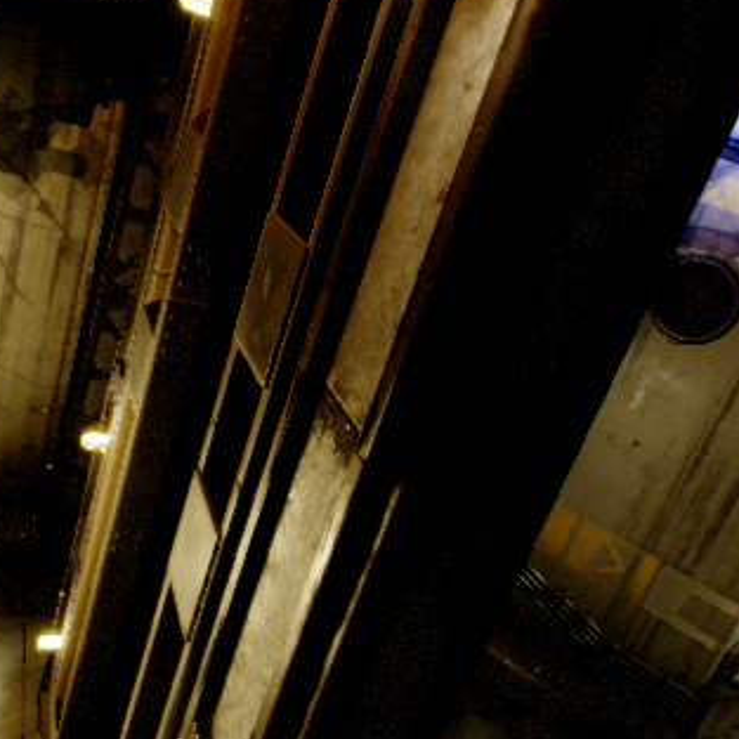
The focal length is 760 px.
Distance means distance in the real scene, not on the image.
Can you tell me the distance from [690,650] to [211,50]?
6.96 metres

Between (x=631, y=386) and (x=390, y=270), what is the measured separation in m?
6.07

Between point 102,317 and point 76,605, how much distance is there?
2594 mm

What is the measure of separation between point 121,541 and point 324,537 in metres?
2.94

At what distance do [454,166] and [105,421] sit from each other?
4.20 meters

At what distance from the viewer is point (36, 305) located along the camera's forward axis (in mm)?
6949

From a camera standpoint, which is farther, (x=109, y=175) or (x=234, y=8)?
(x=109, y=175)

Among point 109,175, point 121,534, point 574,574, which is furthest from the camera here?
point 574,574

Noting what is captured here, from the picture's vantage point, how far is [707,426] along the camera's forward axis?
7119 millimetres

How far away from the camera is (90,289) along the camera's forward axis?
699 cm

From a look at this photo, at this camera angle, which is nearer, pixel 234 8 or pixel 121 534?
pixel 234 8

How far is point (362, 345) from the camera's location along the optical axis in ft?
6.62

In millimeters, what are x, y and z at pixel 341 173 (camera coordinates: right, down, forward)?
(-79, -550, 2139)

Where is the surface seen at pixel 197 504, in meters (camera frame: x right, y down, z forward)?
(-0.64, 0.51, 2.83)

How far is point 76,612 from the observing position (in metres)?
5.08

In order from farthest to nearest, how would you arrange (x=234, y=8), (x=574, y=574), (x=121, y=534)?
1. (x=574, y=574)
2. (x=121, y=534)
3. (x=234, y=8)

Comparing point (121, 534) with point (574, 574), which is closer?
point (121, 534)

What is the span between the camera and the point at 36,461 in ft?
24.9

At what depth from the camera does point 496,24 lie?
1.67 metres

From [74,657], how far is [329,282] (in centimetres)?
430

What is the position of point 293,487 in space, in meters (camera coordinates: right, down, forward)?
(-0.23, 0.36, 2.29)

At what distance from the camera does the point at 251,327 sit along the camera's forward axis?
2.57 meters

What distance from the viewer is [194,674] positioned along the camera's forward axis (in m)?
2.76
